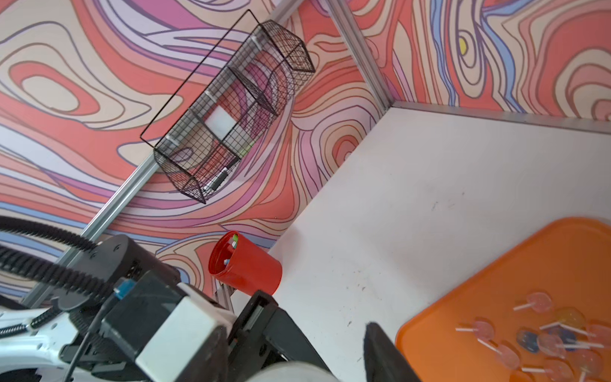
(1) Find the depth of the tray at (593, 258). Answer in cm. Reply in plain English.
Solution: The tray at (593, 258) sits about 31.8 centimetres away.
(2) Find the depth of point (187, 15). Answer in cm. Reply in plain English.
Solution: Point (187, 15) sits about 53.3 centimetres away.
(3) Find the depth of point (428, 65). Answer in cm. Reply in plain English.
Solution: Point (428, 65) sits about 60.2 centimetres away.
